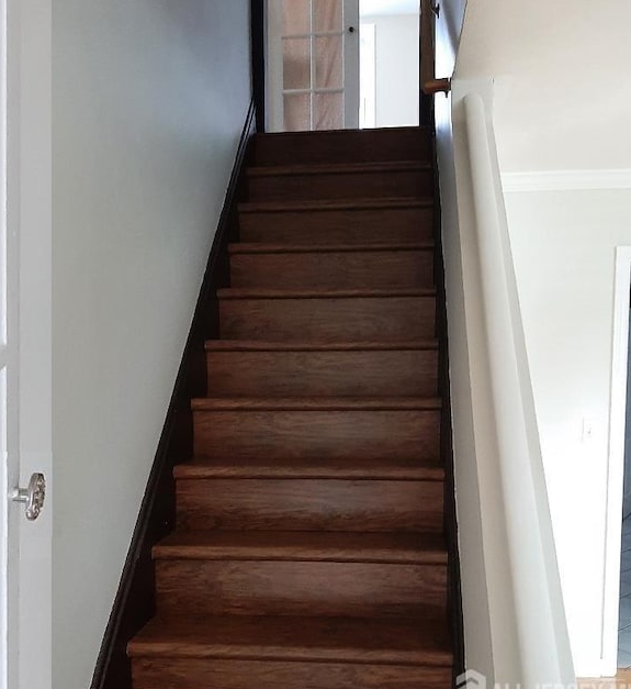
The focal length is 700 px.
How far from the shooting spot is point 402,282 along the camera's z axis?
263cm

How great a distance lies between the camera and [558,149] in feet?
8.47

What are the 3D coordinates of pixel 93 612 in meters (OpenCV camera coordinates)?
(-0.49, 0.59, 1.55)

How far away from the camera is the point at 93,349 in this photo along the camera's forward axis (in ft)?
5.11

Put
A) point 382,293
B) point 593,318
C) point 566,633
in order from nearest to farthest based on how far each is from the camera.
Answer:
point 566,633
point 382,293
point 593,318

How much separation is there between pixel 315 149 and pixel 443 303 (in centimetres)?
134

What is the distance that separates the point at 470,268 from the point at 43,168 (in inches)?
39.0

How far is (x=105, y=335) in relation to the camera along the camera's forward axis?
5.35 feet

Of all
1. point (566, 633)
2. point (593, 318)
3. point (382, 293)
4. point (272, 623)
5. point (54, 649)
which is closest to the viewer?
point (566, 633)

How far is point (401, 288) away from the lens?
2482mm

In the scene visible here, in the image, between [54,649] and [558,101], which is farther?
[558,101]

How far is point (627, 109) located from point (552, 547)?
1517 millimetres

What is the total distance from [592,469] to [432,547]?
54.0 inches

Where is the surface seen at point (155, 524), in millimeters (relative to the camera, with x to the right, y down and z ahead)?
(-432, 485, 1887)

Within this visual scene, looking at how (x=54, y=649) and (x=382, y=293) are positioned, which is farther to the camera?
(x=382, y=293)

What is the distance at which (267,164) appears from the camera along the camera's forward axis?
3.41 meters

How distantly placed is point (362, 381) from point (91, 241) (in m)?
1.07

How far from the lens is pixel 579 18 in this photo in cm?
153

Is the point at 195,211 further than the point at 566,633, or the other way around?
the point at 195,211

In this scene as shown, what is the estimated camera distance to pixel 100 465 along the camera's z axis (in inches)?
62.4

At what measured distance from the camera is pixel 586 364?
9.56ft

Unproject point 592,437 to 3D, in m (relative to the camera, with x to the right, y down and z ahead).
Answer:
(1.15, 0.39, 2.91)

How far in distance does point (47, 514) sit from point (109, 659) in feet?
2.68
